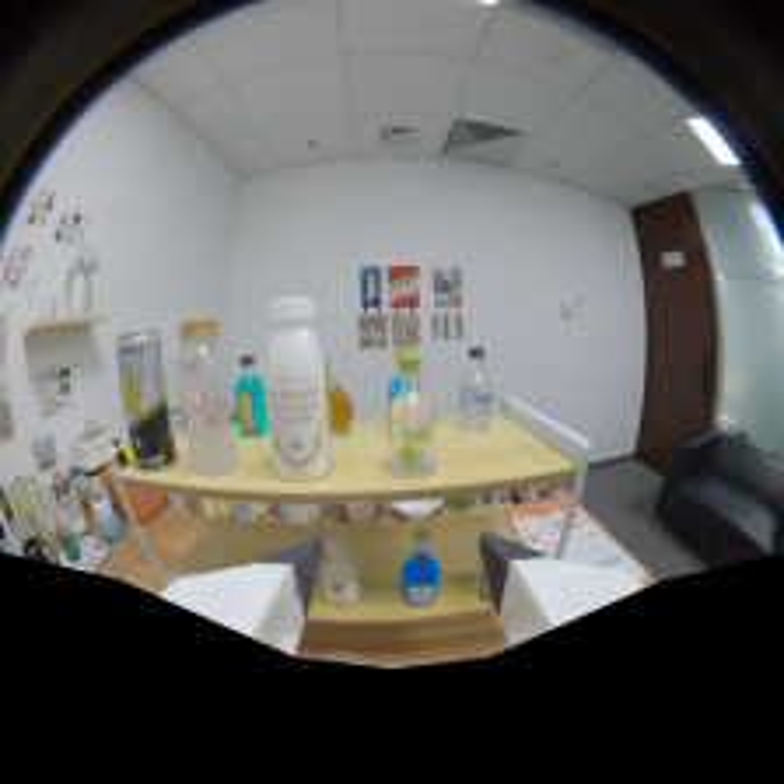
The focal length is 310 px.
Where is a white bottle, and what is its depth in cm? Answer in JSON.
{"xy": [299, 411], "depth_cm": 23.0}
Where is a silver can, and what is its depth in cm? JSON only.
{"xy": [141, 390], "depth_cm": 22.2}
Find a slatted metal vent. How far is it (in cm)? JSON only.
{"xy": [477, 141], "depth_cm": 147.8}
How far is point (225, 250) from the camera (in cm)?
174.5
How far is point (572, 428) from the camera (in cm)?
222.3
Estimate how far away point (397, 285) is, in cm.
196.3
